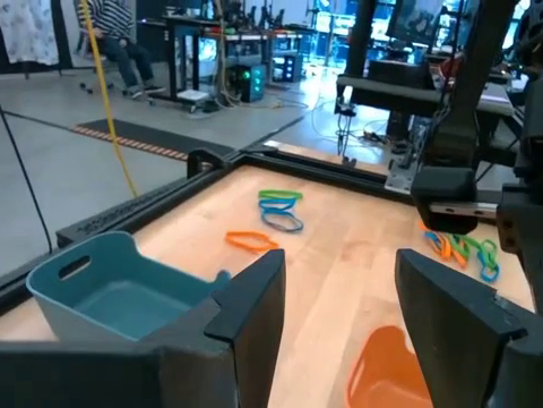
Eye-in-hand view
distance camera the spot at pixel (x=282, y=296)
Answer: It's about 9.4 cm away.
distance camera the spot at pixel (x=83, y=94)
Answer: It's about 470.2 cm away.
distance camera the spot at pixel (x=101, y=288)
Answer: It's about 38.1 cm away.
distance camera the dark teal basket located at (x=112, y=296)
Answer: It's about 37.9 cm away.
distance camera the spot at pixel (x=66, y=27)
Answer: It's about 538.0 cm away.
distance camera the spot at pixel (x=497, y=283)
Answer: It's about 44.3 cm away.
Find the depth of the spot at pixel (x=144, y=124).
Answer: It's about 378.0 cm away.
